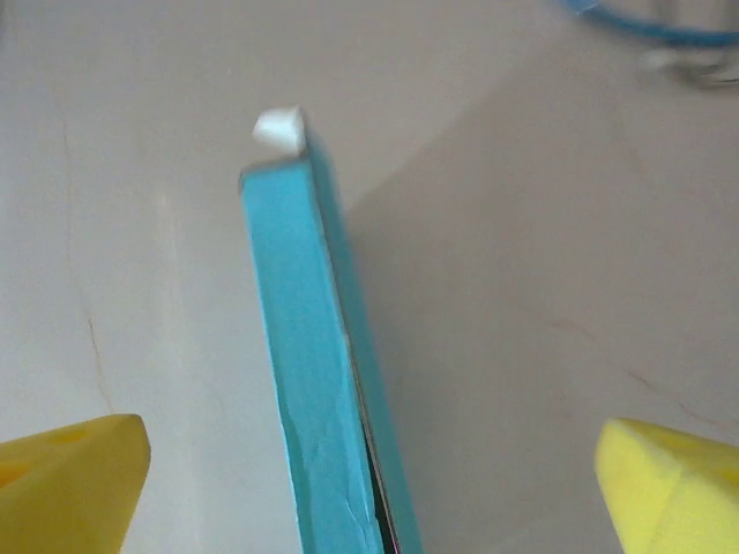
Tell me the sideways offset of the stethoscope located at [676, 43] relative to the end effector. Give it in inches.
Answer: 7.7 in right.
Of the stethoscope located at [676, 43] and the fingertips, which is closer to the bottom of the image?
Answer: The fingertips.
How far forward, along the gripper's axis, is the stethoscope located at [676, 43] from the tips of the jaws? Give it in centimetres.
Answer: Approximately 26.2 cm.
